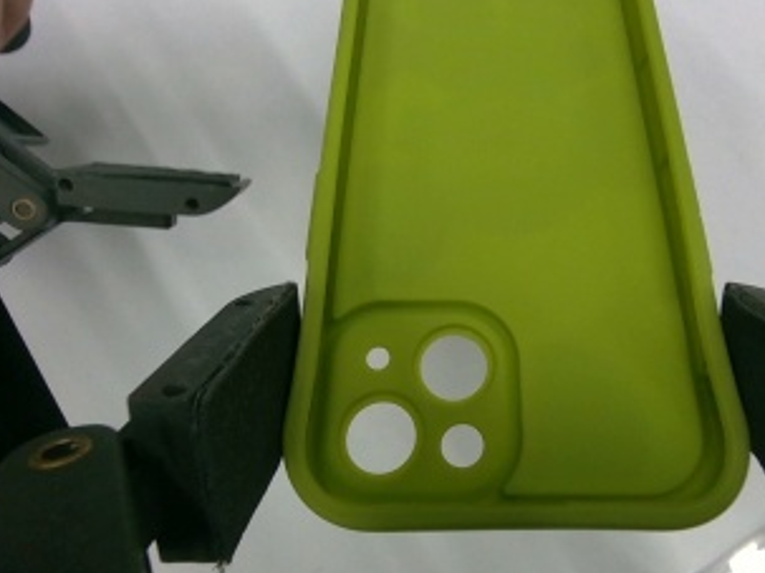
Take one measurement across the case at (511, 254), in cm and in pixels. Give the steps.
Real size ≈ 6.7 cm
Edges: (306, 254), (708, 254)
Size in the image = 708 - 306 = 402 px
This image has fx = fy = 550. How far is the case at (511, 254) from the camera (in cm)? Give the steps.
Distance = focal length × real size / size in the image = 550 × 6.7 / 402 = 9.2 cm
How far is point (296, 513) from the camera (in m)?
0.21
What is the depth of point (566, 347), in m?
0.09
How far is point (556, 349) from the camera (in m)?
0.09
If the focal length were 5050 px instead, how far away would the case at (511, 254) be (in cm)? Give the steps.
Distance = focal length × real size / size in the image = 5050 × 6.7 / 402 = 84.2 cm
